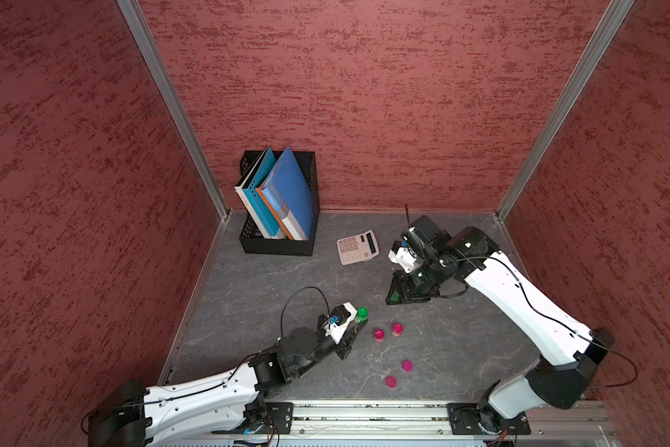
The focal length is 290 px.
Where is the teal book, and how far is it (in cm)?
(266, 161), 96.3 cm
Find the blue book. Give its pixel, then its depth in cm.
(288, 191), 106.3 cm
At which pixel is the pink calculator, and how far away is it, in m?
(357, 248), 1.091 m
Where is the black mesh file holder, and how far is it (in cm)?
(252, 236), 113.7 cm
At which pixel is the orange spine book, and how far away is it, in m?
(259, 190), 0.879 m
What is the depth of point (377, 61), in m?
0.81
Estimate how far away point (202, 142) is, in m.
1.01
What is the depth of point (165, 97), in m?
0.87
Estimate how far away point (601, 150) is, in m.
0.78
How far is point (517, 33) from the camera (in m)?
0.77
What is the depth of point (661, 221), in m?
0.63
